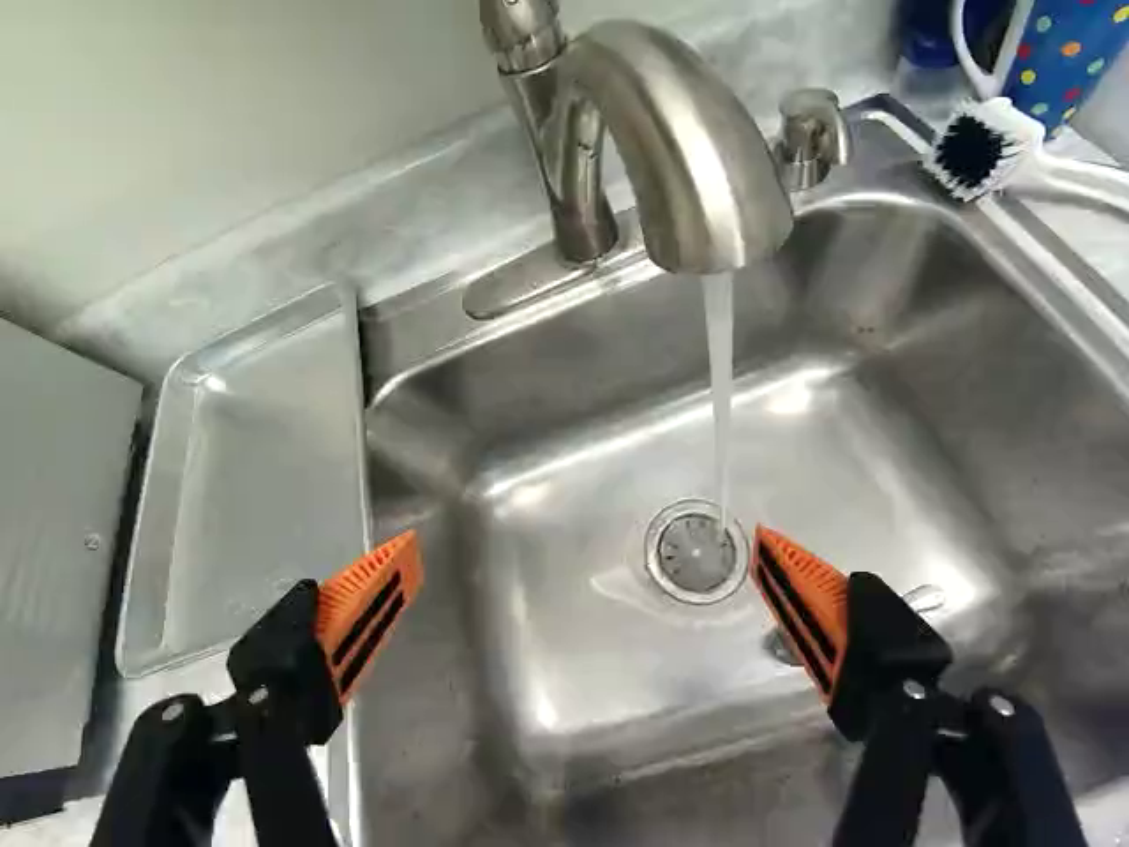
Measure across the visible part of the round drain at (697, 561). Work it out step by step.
True size ≈ 11.5 cm
Edge pixels: (697, 500), (697, 604)
Size in pixels = 604 - 500 = 104 px
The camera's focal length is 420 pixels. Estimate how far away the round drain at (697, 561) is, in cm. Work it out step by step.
Depth = focal length × true size / size in pixels = 420 × 11.5 / 104 = 46.4 cm
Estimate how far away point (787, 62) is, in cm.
36.9
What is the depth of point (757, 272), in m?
0.40
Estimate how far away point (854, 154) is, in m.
0.37
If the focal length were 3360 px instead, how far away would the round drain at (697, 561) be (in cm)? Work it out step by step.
Depth = focal length × true size / size in pixels = 3360 × 11.5 / 104 = 371.5 cm
